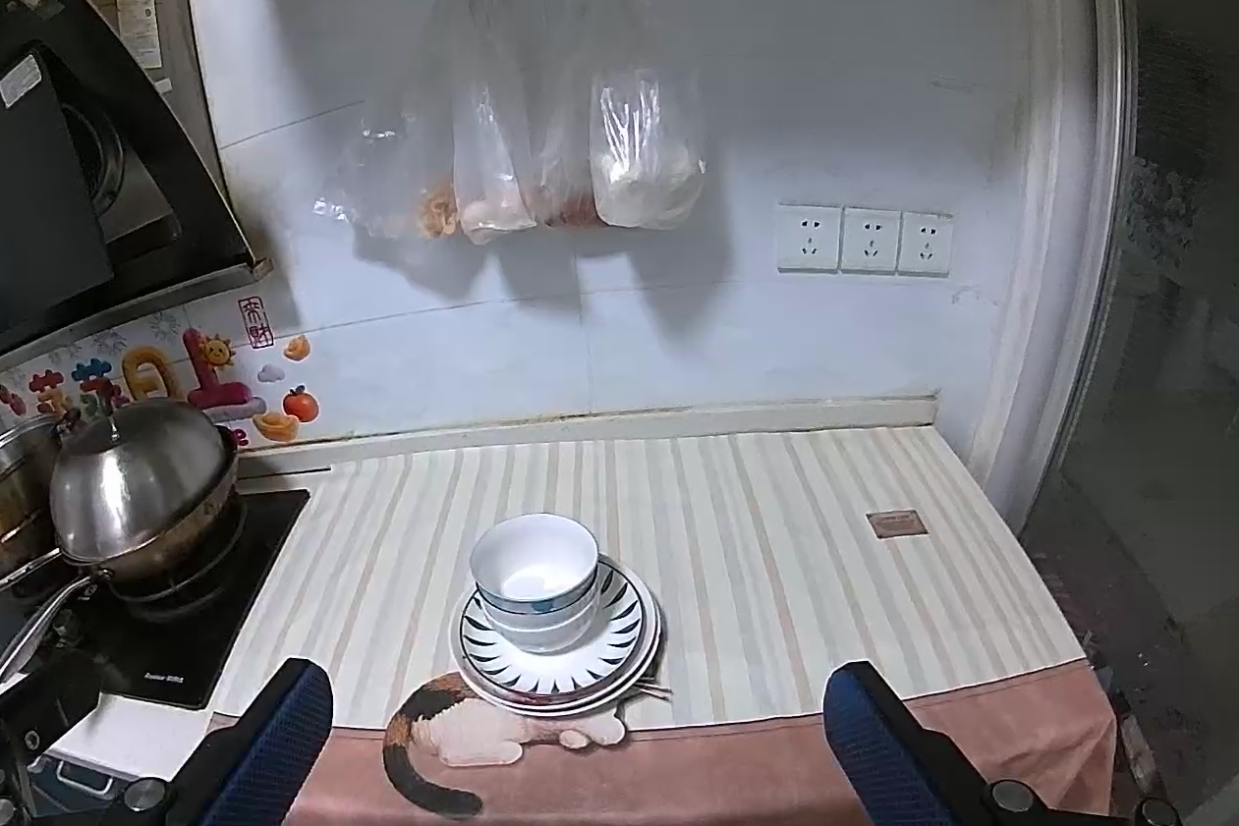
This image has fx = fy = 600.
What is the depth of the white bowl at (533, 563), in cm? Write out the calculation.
Real span ≈ 12.4 cm
Edge pixels: (469, 556), (595, 573)
Apparent span = √((595 - 469)² + (573 - 556)²) = 127 px
Distance from the camera = focal length × real span / apparent span = 600 × 12.4 / 127 = 58.6 cm
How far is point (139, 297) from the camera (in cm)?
66.9
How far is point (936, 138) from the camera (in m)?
0.621
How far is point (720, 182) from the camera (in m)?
0.697
